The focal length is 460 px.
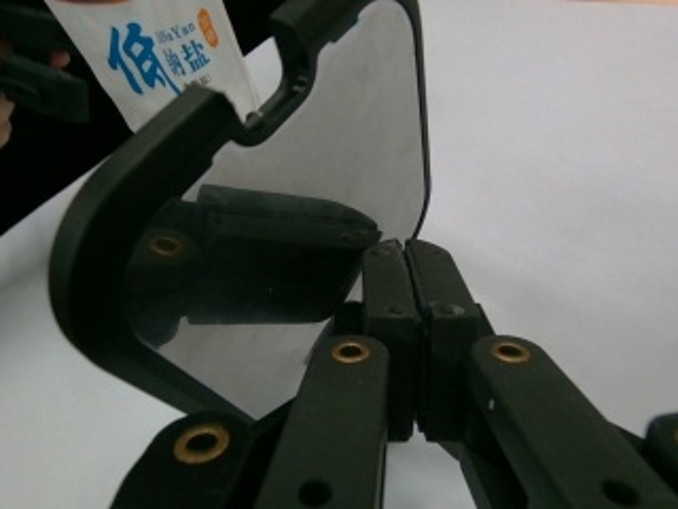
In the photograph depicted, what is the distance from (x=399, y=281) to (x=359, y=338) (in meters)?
0.019

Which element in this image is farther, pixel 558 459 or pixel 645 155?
pixel 645 155

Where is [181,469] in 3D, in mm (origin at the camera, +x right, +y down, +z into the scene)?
(-18, 25, 53)

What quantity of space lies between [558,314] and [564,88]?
0.163 meters

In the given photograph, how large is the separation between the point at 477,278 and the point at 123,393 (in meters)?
0.201

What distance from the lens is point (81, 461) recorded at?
9.51 inches

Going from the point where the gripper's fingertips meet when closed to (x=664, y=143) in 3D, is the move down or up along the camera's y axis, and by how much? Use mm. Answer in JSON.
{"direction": "up", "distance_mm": 64}

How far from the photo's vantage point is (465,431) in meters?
0.077

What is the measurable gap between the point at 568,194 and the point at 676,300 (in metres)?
0.074

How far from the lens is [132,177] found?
0.217 feet

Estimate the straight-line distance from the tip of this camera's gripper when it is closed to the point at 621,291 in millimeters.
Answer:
123

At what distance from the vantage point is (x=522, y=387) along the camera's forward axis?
0.062m

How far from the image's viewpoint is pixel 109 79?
26.5 cm

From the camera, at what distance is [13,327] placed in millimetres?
347

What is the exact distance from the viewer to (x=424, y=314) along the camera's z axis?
0.265 ft

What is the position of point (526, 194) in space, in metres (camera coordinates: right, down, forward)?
(0.098, -0.032, 0.235)

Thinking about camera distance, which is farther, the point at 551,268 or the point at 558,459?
the point at 551,268

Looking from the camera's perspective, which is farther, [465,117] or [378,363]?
[465,117]

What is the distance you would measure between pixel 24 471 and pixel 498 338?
284mm

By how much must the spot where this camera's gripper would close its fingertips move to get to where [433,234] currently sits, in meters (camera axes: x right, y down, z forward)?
(0.035, -0.019, 0.132)

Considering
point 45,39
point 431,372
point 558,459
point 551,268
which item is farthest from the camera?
point 45,39

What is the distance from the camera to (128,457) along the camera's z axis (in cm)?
23.1

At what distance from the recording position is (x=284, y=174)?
0.088m

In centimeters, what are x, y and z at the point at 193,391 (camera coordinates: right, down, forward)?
(-2.7, 2.6, 8.8)

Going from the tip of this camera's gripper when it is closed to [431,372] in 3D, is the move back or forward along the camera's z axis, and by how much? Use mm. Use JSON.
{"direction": "back", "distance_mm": 34}

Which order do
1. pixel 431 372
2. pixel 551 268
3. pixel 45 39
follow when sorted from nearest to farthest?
pixel 431 372 → pixel 551 268 → pixel 45 39

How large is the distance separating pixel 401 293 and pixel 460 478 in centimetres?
11.3
